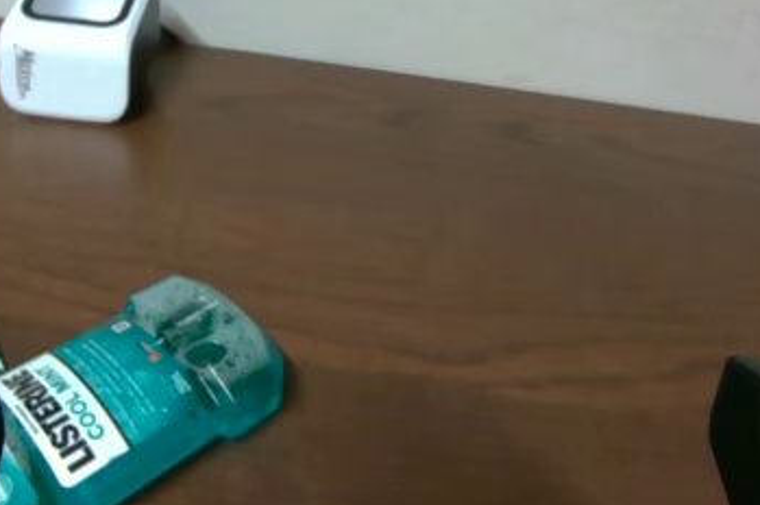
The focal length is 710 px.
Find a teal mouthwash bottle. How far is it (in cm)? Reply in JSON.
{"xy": [162, 384], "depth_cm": 26.3}
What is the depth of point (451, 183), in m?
0.467
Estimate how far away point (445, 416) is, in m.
0.304
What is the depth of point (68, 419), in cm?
24.5
